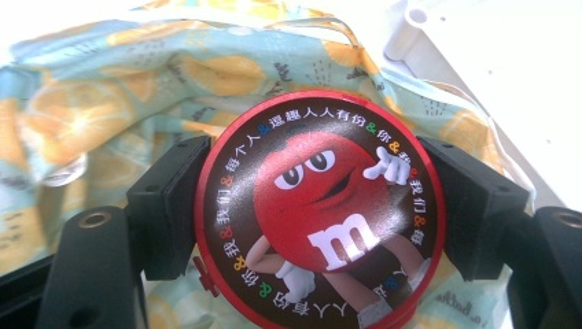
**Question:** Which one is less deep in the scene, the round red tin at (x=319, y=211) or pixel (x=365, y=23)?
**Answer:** round red tin at (x=319, y=211)

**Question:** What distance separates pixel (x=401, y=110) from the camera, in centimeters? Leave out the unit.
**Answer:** 16.1

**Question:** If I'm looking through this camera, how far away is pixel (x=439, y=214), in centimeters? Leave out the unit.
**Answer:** 8.4

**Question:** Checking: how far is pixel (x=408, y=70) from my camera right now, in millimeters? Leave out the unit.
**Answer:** 216

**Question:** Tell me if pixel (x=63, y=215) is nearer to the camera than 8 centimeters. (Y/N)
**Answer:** N

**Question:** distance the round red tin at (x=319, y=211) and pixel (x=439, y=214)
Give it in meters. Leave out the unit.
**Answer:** 0.034

